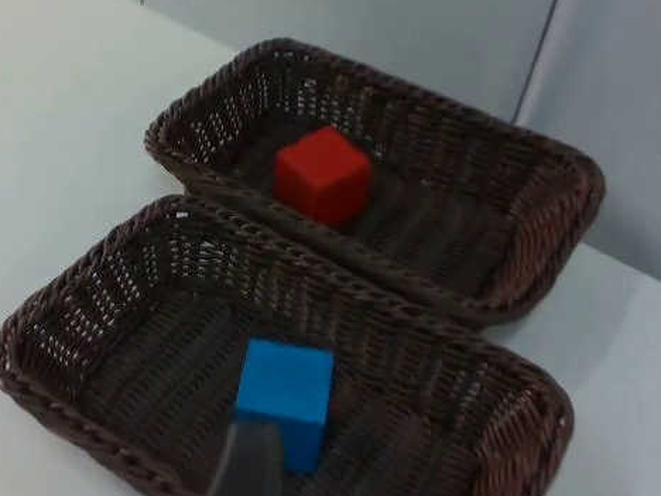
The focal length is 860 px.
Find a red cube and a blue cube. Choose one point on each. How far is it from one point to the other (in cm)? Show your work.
Red cube: at (324, 171), depth ≈ 59.7 cm
Blue cube: at (287, 379), depth ≈ 47.4 cm
Gap in the image plane ≈ 13.0 cm
Depth gap = 59.7 - 47.4 = 12.3 cm
Straight-line distance = sqrt(gap in the image plane^2 + depth gap^2) = sqrt(13.0^2 + 12.3^2) = 17.9 cm
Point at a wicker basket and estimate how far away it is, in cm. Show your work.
Location: (480, 207)
Edges: (188, 93), (568, 257)
Size in pixels = sqrt((568 - 188)^2 + (257 - 93)^2) = 414 px
True size ≈ 29.2 cm
Depth = focal length * true size / size in pixels = 860 * 29.2 / 414 = 60.7 cm
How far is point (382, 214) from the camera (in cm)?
64.6
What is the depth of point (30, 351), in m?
0.501
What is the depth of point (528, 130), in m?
0.631
